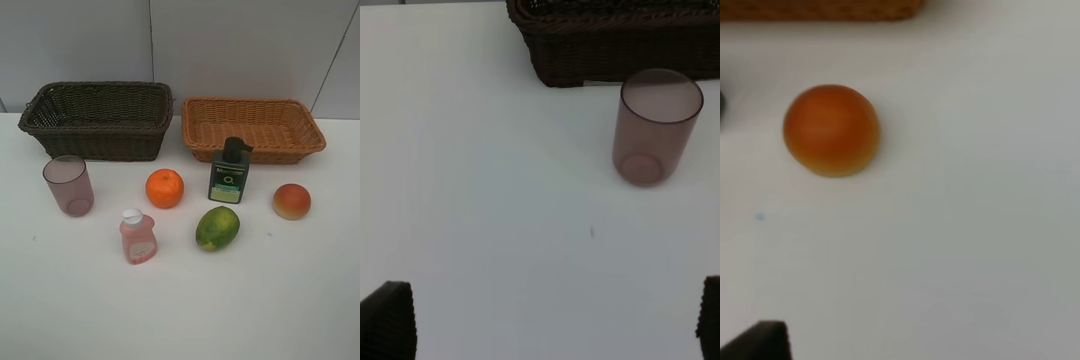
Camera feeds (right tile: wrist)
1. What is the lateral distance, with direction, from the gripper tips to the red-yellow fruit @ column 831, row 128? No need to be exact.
10 centimeters to the left
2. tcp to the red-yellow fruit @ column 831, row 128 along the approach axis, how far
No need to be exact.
24 centimeters
